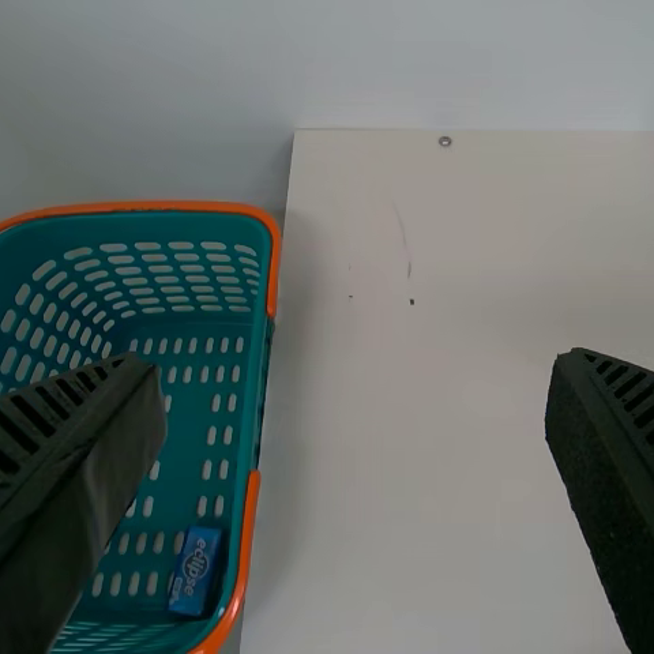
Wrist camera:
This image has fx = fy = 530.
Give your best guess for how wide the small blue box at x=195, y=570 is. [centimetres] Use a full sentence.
The width of the small blue box at x=195, y=570 is 3.9 centimetres.
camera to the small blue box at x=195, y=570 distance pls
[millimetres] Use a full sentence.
The small blue box at x=195, y=570 lies at roughly 500 millimetres from the camera.
